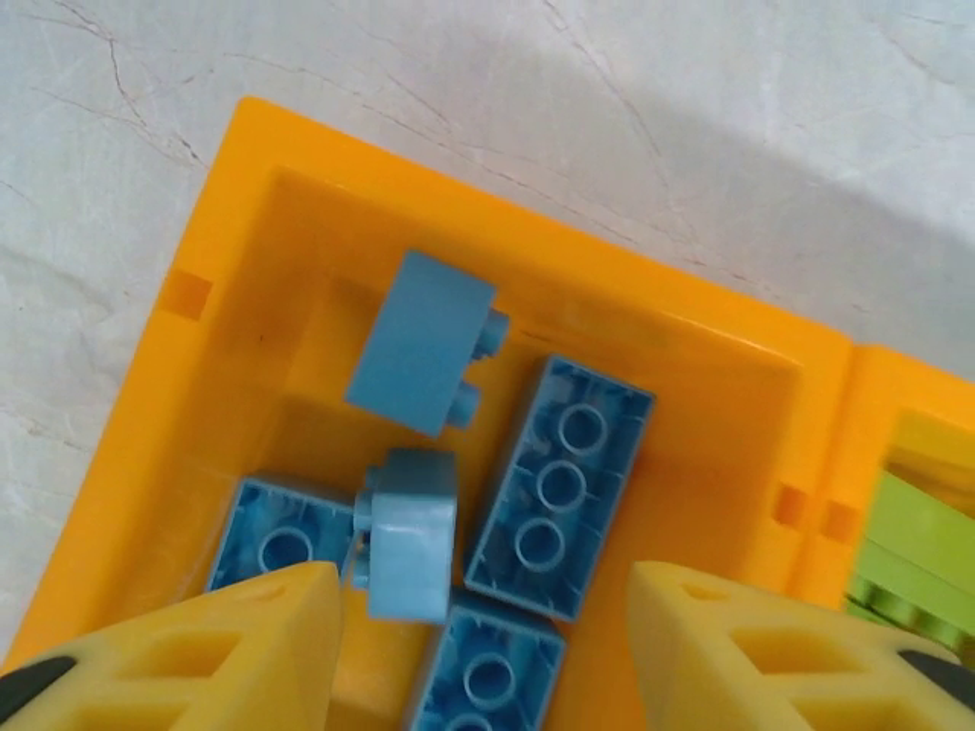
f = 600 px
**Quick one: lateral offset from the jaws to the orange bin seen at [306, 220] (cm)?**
3.4 cm to the left

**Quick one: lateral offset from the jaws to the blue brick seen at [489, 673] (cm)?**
0.2 cm to the right

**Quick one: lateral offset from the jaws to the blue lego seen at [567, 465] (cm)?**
2.3 cm to the right

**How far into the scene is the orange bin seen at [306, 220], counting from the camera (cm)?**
11.7 cm

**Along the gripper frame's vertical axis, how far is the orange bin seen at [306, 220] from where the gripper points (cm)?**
4.7 cm up

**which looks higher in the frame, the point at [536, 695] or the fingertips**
the fingertips

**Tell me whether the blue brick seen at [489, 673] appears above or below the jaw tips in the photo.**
below

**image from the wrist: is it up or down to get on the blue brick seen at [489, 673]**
down

